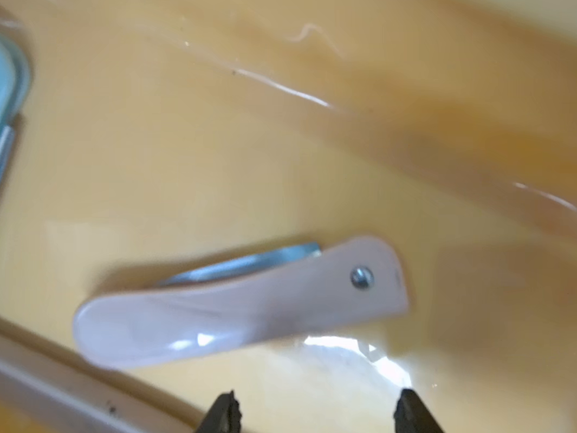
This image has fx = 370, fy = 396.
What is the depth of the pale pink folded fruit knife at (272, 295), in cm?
11.5
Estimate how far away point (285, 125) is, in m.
0.099
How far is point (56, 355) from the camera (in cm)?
12.6
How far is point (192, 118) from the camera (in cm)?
10.1
